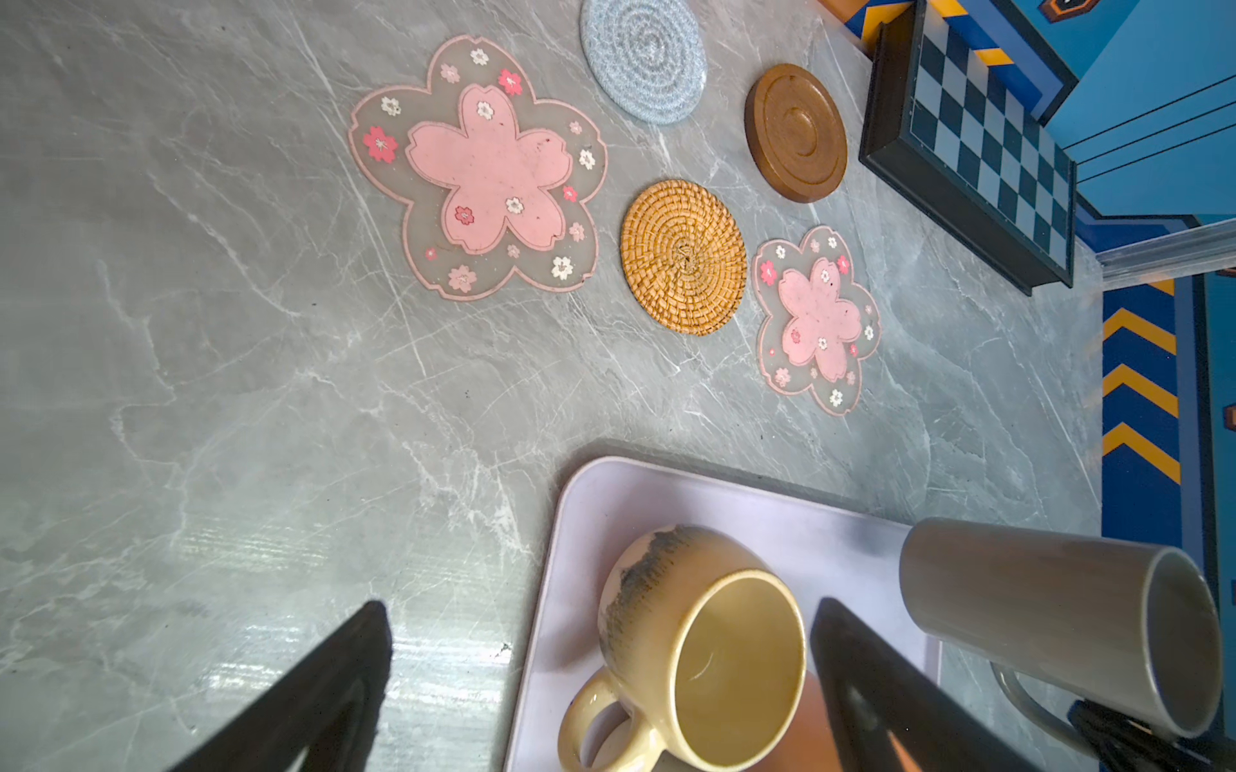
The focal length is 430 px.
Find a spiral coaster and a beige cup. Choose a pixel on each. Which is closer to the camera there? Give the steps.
Spiral coaster: at (684, 253), depth ≈ 31.5 cm
Beige cup: at (702, 639), depth ≈ 25.4 cm
Depths: 25.4 < 31.5
Closer to the camera: beige cup
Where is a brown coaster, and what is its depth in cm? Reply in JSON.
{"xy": [795, 132], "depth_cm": 37.1}
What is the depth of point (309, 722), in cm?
7.0
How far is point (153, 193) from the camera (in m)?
0.201
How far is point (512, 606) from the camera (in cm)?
25.0
